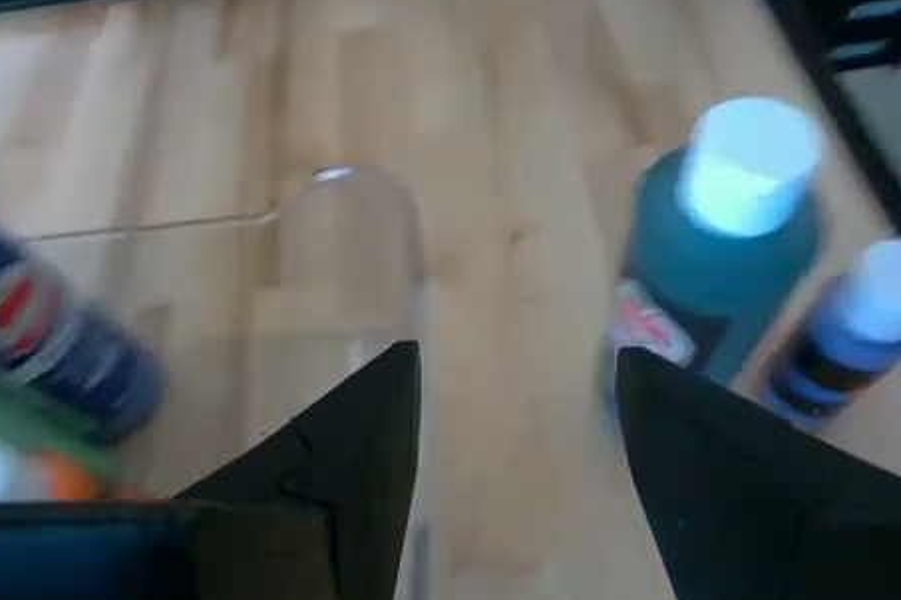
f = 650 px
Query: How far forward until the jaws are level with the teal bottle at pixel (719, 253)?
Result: 54 millimetres
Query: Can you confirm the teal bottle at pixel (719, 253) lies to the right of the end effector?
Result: yes
